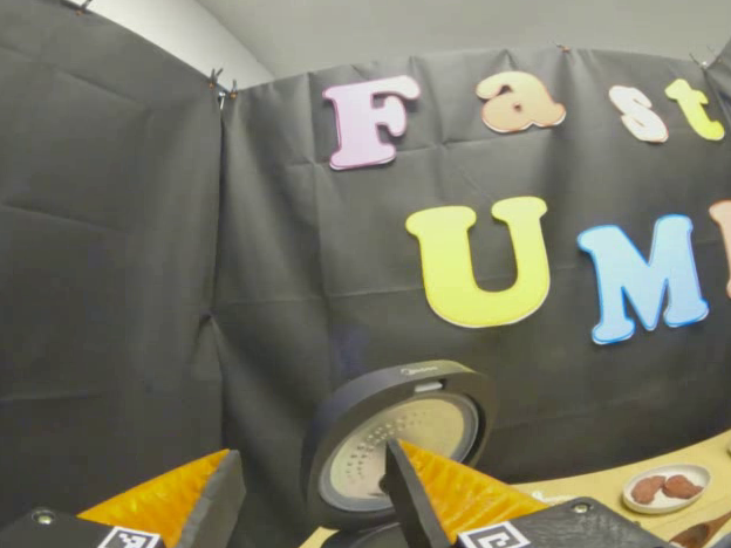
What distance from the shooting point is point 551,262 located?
2.760 ft

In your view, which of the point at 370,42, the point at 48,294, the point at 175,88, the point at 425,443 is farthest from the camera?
the point at 370,42

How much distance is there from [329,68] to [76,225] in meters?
1.030

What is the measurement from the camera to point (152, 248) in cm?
82.6

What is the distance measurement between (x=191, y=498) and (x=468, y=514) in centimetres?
9.4

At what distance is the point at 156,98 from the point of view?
0.887 metres

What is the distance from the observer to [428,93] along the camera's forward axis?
1044 mm

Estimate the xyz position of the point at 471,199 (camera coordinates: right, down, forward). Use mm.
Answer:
(281, -216, 933)

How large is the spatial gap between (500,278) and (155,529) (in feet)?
2.910

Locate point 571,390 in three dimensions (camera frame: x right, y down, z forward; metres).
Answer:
(0.498, 0.312, 0.756)

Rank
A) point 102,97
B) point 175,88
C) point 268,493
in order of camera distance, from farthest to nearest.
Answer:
point 175,88, point 268,493, point 102,97

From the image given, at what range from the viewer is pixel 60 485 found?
0.420 meters

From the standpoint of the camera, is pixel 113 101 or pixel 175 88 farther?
pixel 175 88

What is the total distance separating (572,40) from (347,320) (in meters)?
2.845

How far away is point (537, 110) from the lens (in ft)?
3.071

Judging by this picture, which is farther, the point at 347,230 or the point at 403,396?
the point at 347,230

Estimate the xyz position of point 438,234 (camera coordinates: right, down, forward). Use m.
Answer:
(0.187, -0.111, 0.930)

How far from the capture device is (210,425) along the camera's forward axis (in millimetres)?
876

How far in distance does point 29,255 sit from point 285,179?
758 mm

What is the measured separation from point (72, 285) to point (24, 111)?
456mm

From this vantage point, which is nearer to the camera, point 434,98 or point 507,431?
point 507,431

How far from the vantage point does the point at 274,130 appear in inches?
44.31

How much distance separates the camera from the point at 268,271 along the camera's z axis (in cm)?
101.5
